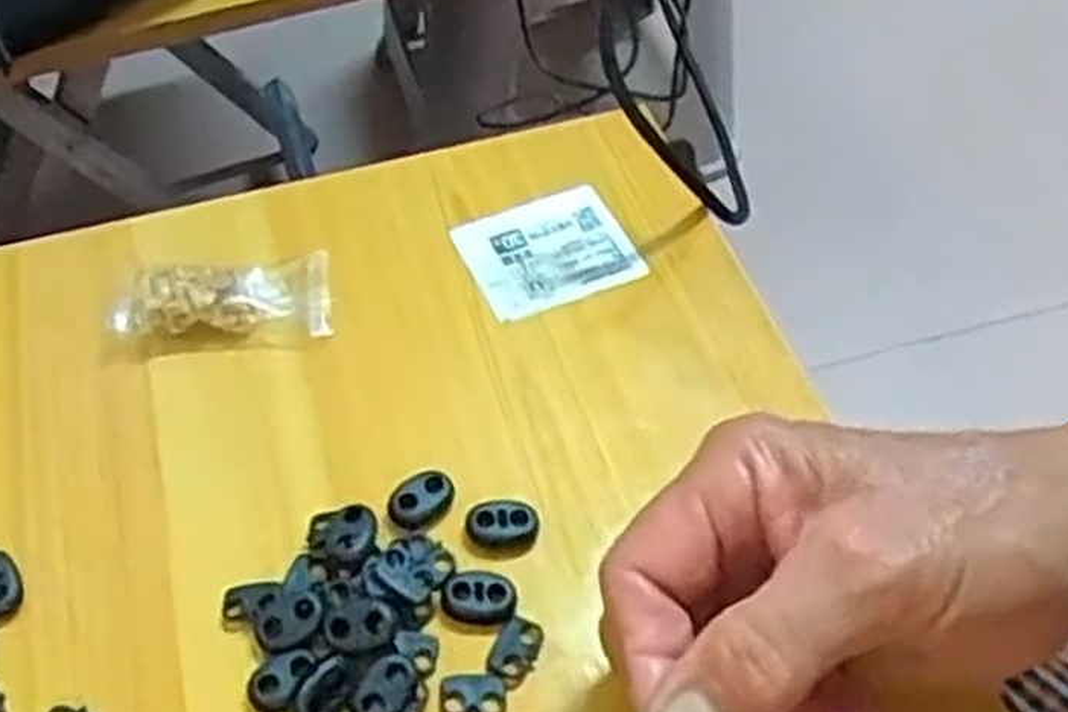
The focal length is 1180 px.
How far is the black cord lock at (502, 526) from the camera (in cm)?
36.0
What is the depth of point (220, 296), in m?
0.42
